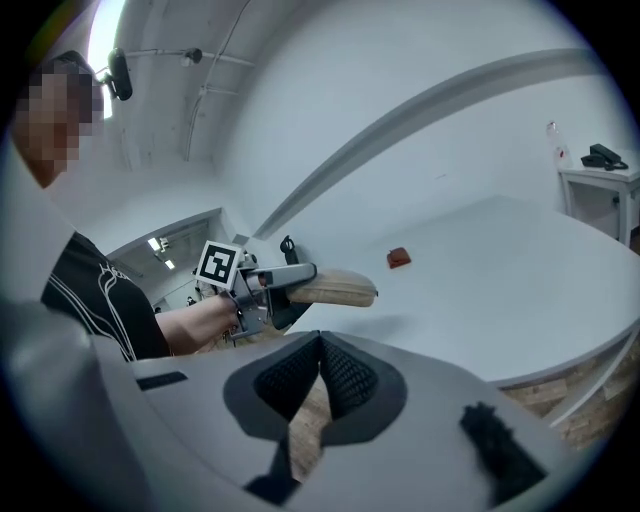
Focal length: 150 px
What's the camera depth reading for the spot at (x=439, y=321)?
A) 237 millimetres
B) 141 millimetres
C) 396 millimetres
D) 663 millimetres
Answer: A
Depth reading at the spot at (x=421, y=159)?
A) 782 millimetres
B) 176 millimetres
C) 371 millimetres
Answer: A
Would you say the spot at (x=246, y=129) or the spot at (x=260, y=275) is farther from the camera?
A) the spot at (x=246, y=129)
B) the spot at (x=260, y=275)
Answer: A
